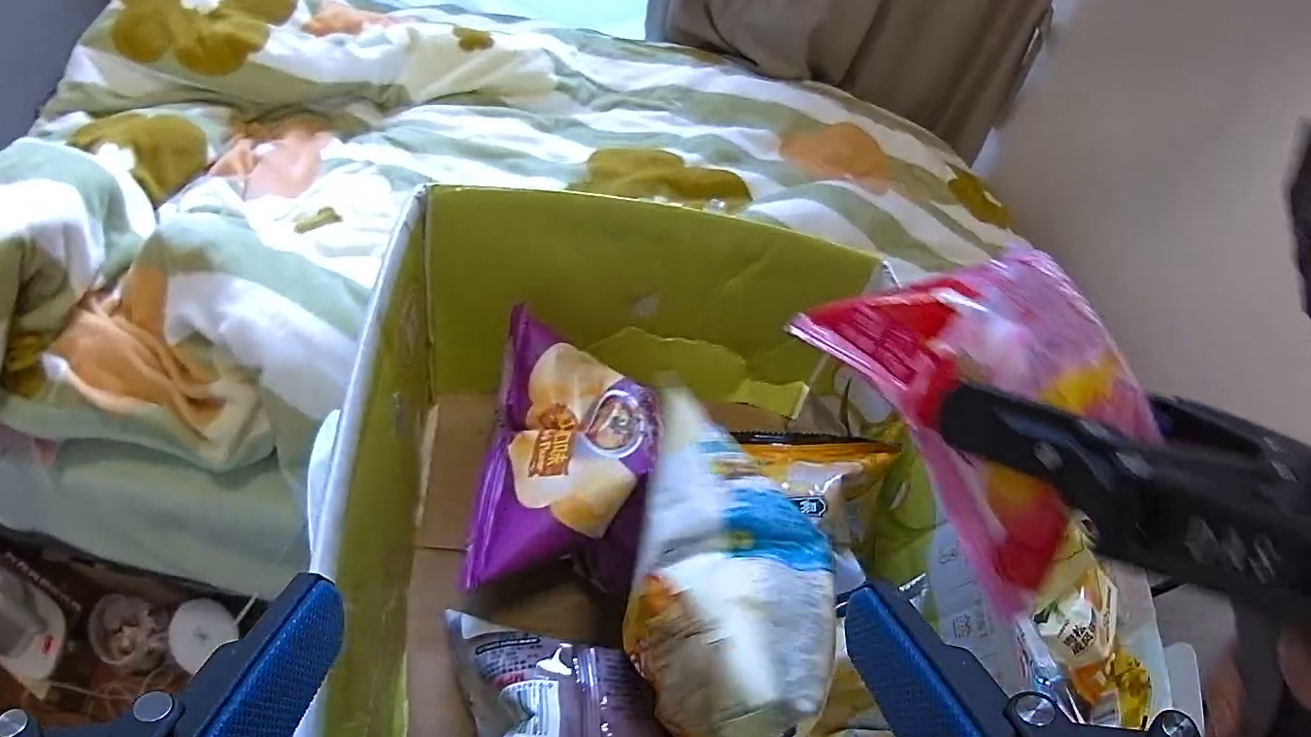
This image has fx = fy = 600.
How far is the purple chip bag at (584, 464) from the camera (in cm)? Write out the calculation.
Physical size ≈ 6.5 cm
Opposite edges: (489, 446), (642, 476)
Size in pixels = √((642 - 489)² + (476 - 446)²) = 156 px
Depth = focal length · physical size / size in pixels = 600 · 6.5 / 156 = 25.0 cm
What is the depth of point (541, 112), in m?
0.849
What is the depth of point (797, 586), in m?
0.180
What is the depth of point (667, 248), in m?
0.294
